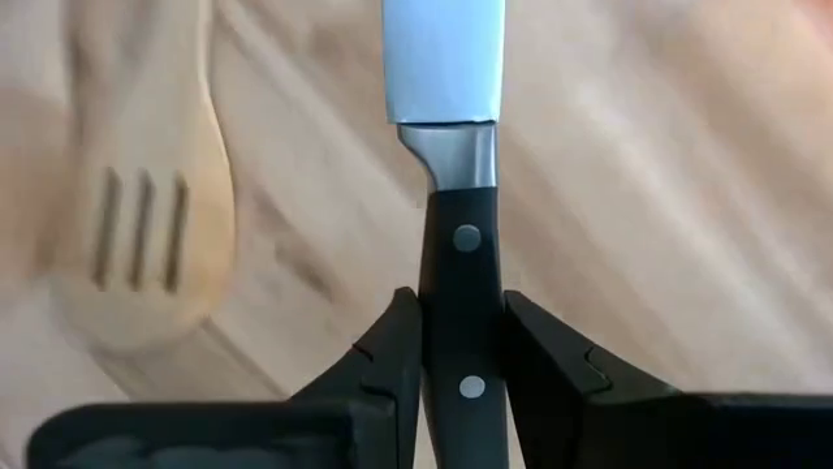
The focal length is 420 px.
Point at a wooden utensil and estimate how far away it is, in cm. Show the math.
Pixel: (146, 249)
Edge pixels: (82, 171), (230, 179)
Apparent size = √((230 - 82)² + (179 - 171)²) = 148 px
Real size ≈ 5.6 cm
Distance = focal length × real size / apparent size = 420 × 5.6 / 148 = 15.9 cm
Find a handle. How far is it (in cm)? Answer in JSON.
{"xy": [461, 295], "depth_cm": 9.0}
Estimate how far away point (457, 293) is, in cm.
9.0
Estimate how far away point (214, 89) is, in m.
0.175
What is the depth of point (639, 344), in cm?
19.7
